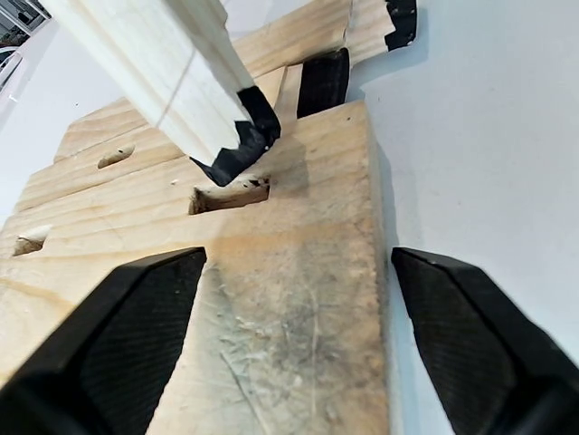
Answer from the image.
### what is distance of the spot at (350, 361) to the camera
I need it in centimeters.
About 7.5 cm

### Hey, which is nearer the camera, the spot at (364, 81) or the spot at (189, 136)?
The spot at (189, 136)

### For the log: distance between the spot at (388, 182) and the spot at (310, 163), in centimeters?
About 3.7 cm

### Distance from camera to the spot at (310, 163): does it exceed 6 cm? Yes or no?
Yes

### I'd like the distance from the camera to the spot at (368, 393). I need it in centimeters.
About 7.2 cm

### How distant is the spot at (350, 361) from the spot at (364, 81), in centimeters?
About 13.4 cm

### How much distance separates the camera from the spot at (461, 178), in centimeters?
About 10.5 cm

